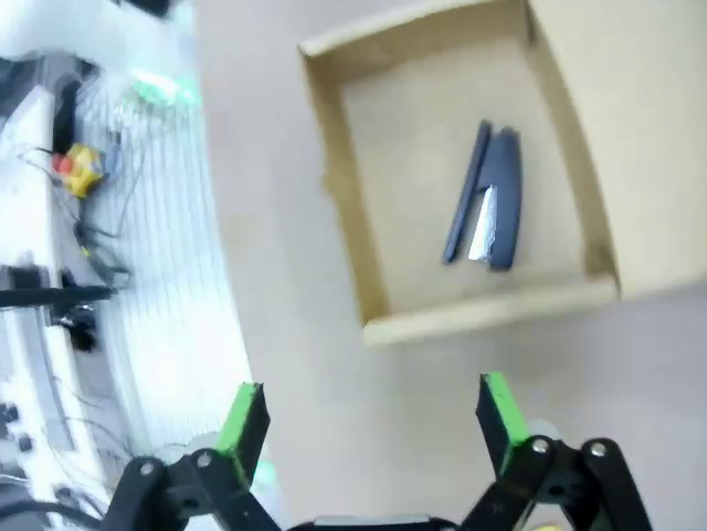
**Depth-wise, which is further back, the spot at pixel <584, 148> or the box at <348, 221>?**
box at <348, 221>

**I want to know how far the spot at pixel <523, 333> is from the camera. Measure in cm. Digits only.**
31.4

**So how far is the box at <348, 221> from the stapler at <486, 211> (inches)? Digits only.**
4.4

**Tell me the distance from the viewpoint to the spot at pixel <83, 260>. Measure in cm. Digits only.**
69.6

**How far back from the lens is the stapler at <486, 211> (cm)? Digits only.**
31.1

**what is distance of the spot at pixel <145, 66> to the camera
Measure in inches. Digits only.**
21.1

